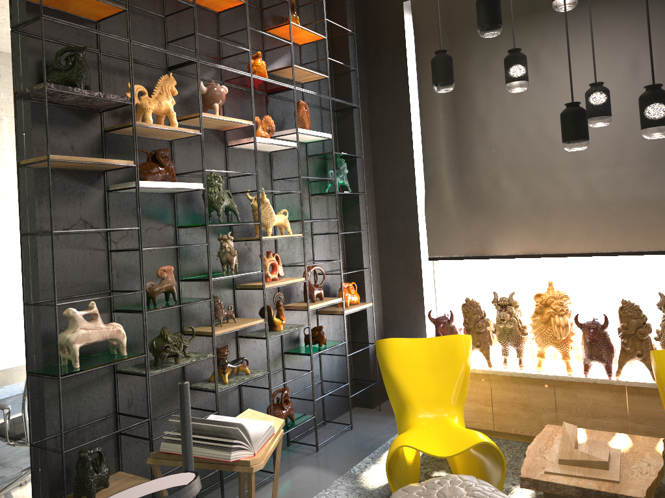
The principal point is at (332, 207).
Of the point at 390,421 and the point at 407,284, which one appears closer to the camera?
the point at 390,421

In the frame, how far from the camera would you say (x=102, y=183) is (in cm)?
321

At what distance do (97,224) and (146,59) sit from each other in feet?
3.54

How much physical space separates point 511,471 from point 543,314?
1.06 meters

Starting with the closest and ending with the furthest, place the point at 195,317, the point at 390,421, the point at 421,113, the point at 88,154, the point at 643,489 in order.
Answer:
1. the point at 643,489
2. the point at 88,154
3. the point at 195,317
4. the point at 390,421
5. the point at 421,113

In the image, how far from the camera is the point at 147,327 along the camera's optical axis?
339 cm

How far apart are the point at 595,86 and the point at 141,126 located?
2.45 m

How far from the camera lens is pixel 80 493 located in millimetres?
2776

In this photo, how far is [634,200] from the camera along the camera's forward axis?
4.30 metres

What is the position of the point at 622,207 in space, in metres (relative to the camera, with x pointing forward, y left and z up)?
(4.34, -2.19, 0.00)

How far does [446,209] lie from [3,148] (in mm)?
3485

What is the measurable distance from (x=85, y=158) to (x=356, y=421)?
10.6 ft

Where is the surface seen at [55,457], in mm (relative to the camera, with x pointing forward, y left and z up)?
(2862, 1380, -1248)

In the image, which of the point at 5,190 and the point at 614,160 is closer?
the point at 5,190

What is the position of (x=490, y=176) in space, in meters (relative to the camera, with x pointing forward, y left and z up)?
(4.87, -1.34, 0.27)

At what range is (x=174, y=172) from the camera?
339 centimetres

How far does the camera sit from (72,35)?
3115mm

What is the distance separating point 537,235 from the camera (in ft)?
15.4

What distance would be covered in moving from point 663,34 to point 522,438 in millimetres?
3133

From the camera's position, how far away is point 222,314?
368 centimetres

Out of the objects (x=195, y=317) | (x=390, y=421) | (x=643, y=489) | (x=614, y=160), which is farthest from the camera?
(x=390, y=421)

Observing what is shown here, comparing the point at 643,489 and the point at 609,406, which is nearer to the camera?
the point at 643,489

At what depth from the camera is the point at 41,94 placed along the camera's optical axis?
2817 millimetres
